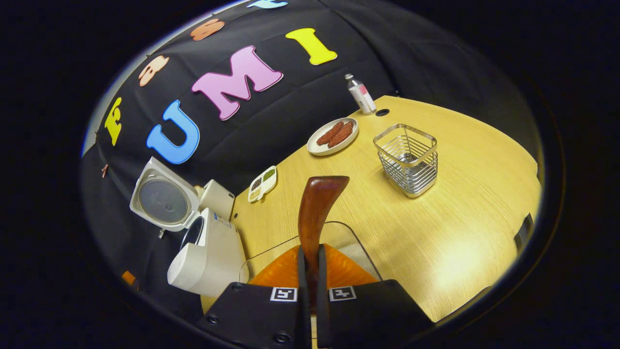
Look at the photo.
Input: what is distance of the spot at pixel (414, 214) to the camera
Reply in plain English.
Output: Measured from the camera, the spot at pixel (414, 214) is 8.0 in away.
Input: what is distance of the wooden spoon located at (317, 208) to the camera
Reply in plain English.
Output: Measured from the camera, the wooden spoon located at (317, 208) is 4.0 in away.
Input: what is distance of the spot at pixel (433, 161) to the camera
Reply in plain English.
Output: Measured from the camera, the spot at pixel (433, 161) is 7.0 in away.
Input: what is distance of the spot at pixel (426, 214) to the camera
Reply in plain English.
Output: Measured from the camera, the spot at pixel (426, 214) is 7.3 in away.
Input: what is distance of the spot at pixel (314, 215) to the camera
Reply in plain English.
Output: Measured from the camera, the spot at pixel (314, 215) is 4.1 in away.
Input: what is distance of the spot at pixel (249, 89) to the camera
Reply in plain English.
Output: Measured from the camera, the spot at pixel (249, 89) is 21.6 in away.
